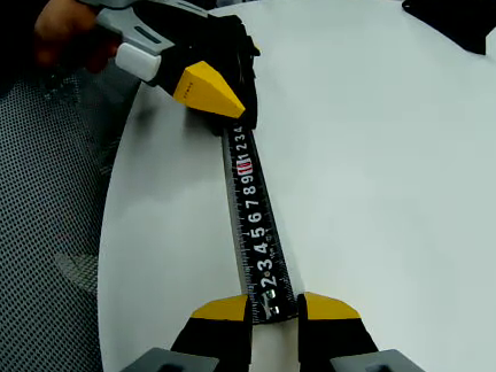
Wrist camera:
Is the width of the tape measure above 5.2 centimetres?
No
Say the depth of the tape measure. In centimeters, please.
11.8
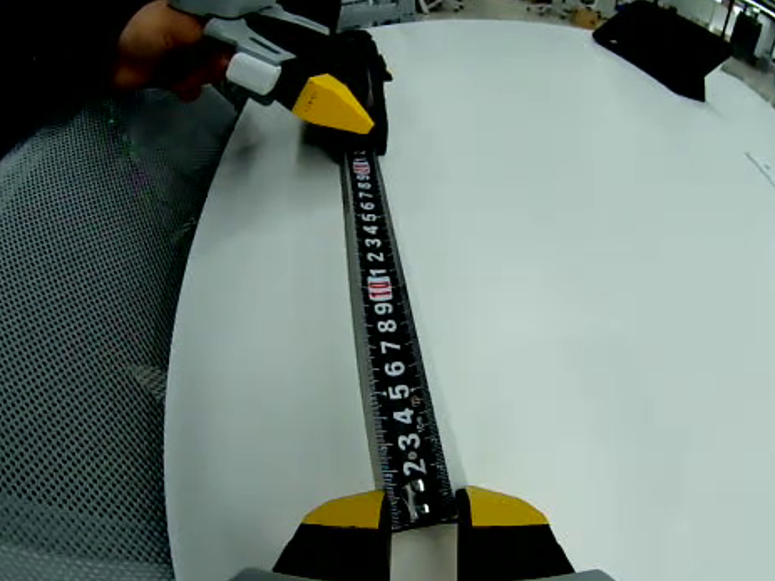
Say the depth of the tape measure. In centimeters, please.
11.9
